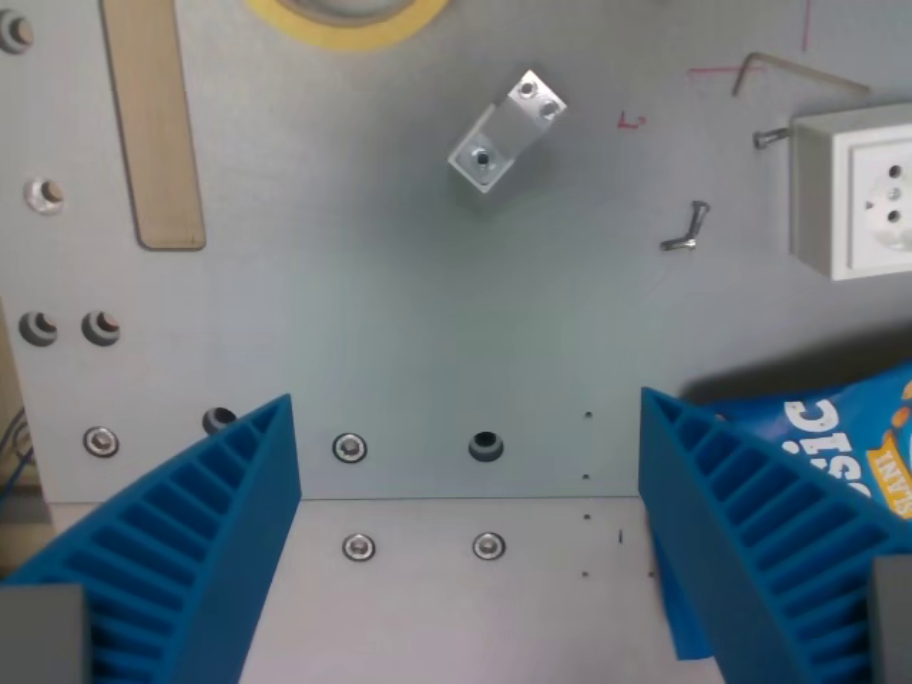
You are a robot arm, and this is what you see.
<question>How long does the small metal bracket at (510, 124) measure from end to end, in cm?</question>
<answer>Approx. 5.1 centimetres.</answer>
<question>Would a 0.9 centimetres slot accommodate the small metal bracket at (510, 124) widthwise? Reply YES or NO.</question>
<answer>NO.</answer>
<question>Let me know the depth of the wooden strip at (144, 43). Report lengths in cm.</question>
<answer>Approx. 36.7 centimetres.</answer>
